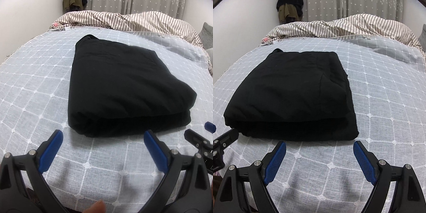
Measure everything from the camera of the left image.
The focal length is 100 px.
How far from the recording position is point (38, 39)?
57.0 cm

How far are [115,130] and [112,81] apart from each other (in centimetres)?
9.0

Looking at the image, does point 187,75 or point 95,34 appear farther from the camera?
point 95,34

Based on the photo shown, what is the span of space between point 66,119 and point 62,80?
0.140m

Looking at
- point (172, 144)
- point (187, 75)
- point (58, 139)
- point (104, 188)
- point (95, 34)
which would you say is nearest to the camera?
point (58, 139)

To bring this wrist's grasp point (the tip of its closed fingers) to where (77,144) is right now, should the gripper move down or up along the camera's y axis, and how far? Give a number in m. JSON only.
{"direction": "down", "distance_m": 0.046}

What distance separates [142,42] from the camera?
0.592 m

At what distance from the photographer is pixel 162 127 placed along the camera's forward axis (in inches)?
8.03

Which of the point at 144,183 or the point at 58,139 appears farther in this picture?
the point at 144,183

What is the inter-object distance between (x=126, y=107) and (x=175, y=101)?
10.7 cm

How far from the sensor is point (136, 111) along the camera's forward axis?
0.154 metres

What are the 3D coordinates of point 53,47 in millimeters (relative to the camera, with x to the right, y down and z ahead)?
(-296, -332, 438)

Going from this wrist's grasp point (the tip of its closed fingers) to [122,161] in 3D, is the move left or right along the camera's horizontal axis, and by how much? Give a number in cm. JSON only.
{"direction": "right", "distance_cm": 3.6}

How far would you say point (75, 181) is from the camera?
143 mm

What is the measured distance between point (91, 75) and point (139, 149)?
7.02 inches

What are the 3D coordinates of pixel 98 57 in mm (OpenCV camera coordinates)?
(-20, -117, 224)

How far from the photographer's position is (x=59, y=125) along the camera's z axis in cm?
20.6

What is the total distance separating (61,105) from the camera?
237 millimetres

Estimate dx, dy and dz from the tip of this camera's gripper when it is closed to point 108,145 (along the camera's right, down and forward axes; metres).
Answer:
(0.008, 0.047, 0.063)

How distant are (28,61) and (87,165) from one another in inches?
20.64

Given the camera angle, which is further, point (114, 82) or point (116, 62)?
point (116, 62)

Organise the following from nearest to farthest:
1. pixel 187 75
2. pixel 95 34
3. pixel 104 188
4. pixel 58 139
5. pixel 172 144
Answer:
pixel 58 139
pixel 104 188
pixel 172 144
pixel 187 75
pixel 95 34

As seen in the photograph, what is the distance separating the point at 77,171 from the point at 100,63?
0.226 meters

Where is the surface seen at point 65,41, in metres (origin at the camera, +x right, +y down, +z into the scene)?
(-0.249, -0.402, 0.492)

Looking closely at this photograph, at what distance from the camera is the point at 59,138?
0.335 ft

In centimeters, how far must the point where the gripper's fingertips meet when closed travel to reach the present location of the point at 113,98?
5.1

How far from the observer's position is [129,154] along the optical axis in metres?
0.187
